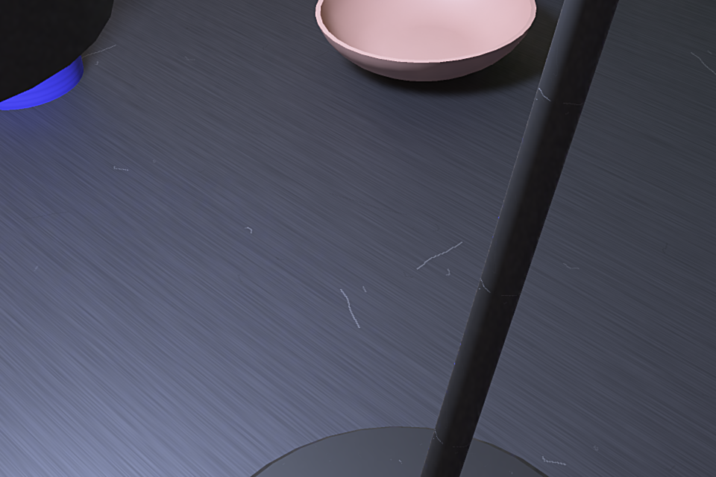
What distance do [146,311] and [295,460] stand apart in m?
0.135

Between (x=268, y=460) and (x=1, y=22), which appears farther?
(x=268, y=460)

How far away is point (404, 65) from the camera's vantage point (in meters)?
0.646

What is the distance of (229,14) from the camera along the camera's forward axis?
76.7 cm

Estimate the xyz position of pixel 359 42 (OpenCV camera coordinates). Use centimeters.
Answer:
(0.1, -12.5, 71.5)

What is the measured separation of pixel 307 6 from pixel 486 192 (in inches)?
9.60

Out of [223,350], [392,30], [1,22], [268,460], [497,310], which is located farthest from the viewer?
[392,30]

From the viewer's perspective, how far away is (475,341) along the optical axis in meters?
0.316

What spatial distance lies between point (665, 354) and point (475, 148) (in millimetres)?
181

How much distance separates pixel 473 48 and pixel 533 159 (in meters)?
0.442

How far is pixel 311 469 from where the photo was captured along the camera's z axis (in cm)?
43.3

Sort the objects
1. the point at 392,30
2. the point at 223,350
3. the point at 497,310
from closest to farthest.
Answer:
1. the point at 497,310
2. the point at 223,350
3. the point at 392,30

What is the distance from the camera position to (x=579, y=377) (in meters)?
0.490

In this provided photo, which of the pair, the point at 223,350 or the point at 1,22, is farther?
the point at 223,350

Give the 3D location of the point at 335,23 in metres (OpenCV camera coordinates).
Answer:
(-0.014, -0.137, 0.713)

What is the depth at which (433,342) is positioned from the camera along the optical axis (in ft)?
1.675

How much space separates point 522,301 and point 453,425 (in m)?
0.201

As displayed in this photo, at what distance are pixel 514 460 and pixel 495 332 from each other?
13.6 centimetres

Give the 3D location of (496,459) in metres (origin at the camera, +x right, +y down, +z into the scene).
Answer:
(0.054, 0.086, 0.434)

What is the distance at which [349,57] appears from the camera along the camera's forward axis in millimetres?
668

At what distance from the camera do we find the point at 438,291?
0.537m

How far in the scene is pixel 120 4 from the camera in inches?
30.90

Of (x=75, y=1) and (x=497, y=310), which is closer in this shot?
(x=75, y=1)
